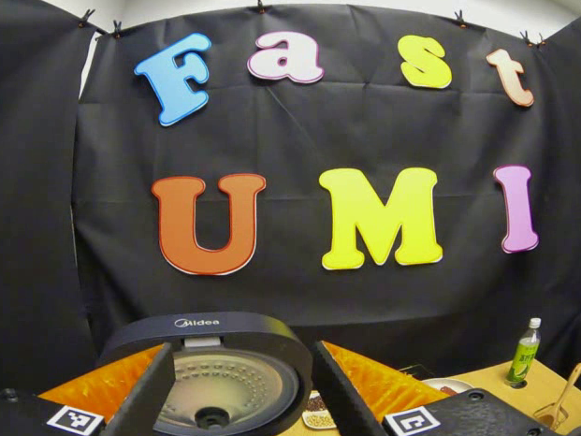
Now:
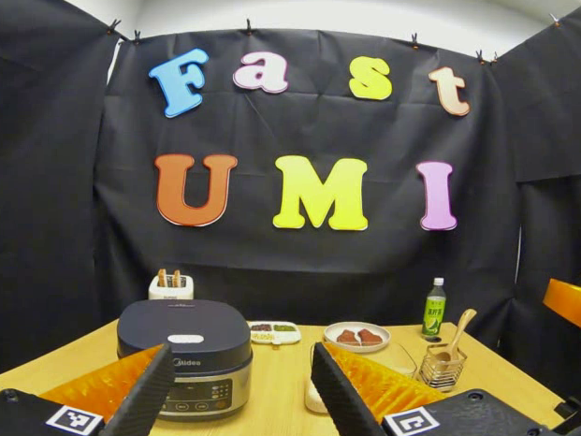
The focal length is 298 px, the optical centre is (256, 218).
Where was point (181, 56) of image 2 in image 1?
[174, 44]
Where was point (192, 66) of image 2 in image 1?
[190, 56]
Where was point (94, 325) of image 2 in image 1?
hidden
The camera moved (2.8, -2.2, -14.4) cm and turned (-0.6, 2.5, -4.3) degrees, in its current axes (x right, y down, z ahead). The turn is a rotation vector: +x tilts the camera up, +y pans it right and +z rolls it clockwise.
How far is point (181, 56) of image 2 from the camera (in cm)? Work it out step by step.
In image 1: (174, 44)
Lens distortion: too large to triangulate
Depth by eye ~ 96.5 cm
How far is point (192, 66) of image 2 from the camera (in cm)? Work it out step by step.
In image 1: (190, 56)
Lens distortion: too large to triangulate
Depth by eye ~ 96.1 cm
